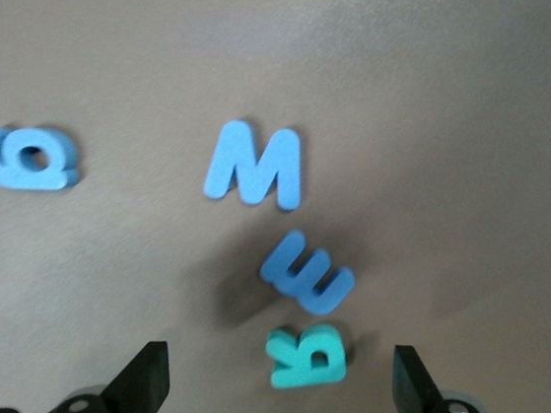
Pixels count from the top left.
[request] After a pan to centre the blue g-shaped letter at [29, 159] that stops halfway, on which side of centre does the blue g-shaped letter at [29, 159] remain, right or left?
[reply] Left
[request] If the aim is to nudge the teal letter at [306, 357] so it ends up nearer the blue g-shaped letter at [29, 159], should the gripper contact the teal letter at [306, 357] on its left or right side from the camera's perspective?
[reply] Right
